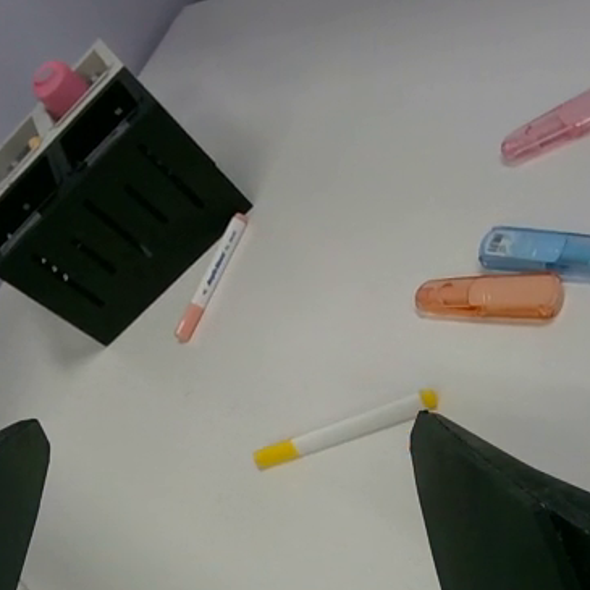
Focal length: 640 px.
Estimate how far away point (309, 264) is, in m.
0.483
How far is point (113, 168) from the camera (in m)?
0.494
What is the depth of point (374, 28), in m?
0.589
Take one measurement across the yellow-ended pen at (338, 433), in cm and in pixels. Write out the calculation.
True span ≈ 12.2 cm
Endpoints: (255, 463), (436, 398)
Apparent span = √((436 - 255)² + (463 - 398)²) = 192 px
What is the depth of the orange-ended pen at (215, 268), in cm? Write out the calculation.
True span ≈ 12.4 cm
Endpoints: (179, 341), (243, 214)
Apparent span = √((243 - 179)² + (341 - 214)²) = 142 px
Distance from the camera = focal length × true span / apparent span = 640 × 12.4 / 142 = 55.9 cm
